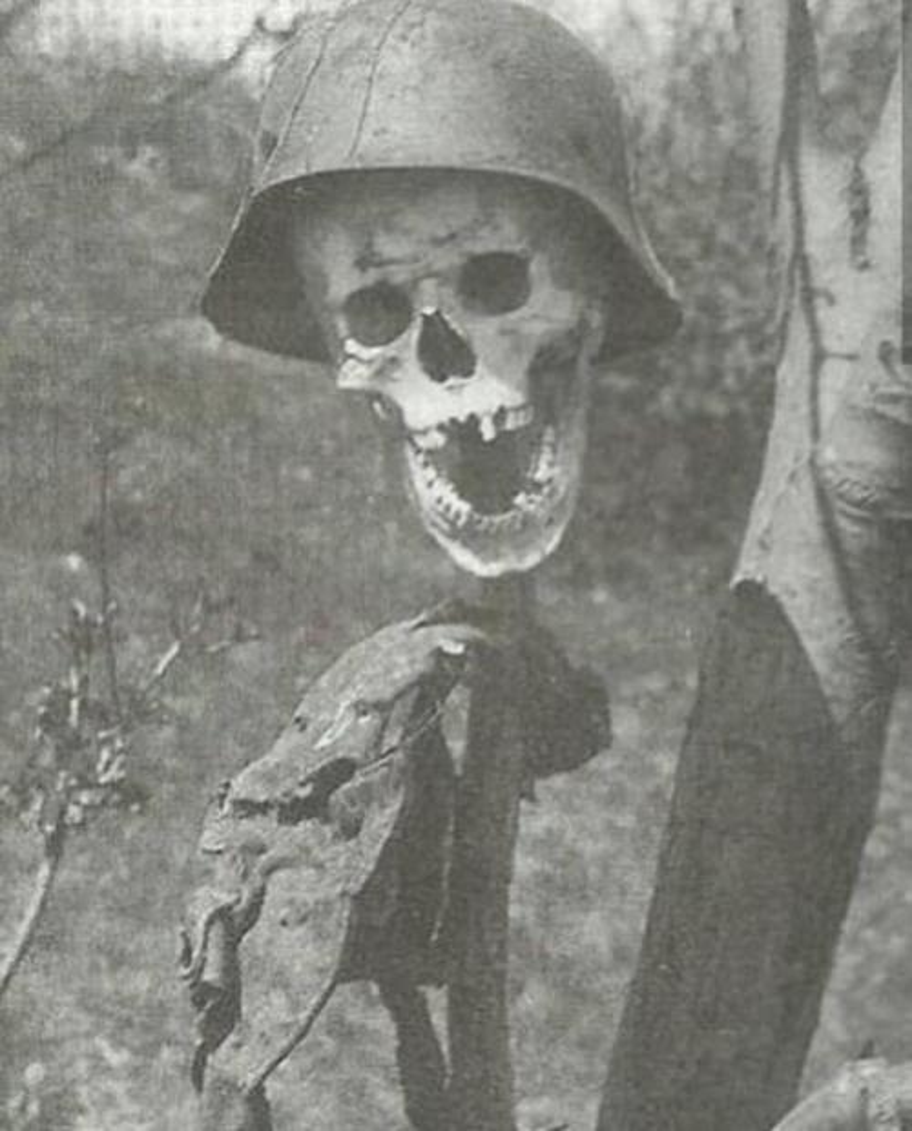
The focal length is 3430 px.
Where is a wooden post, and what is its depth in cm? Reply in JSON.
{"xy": [487, 881], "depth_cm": 175.0}
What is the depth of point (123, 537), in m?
1.838
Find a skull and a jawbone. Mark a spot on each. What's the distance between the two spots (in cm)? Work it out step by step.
Skull: at (464, 342), depth ≈ 173.0 cm
Jawbone: at (515, 498), depth ≈ 172.8 cm
Gap across the image ≈ 8.3 cm
Depth gap = 173.0 − 172.8 = 0.2 cm
Distance = √(gap across the image² + depth gap²) = √(8.3² + 0.2²) = 8.3 cm
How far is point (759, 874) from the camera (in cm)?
169.8
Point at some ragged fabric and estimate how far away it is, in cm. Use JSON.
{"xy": [349, 849], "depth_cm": 167.0}
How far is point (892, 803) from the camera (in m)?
1.767
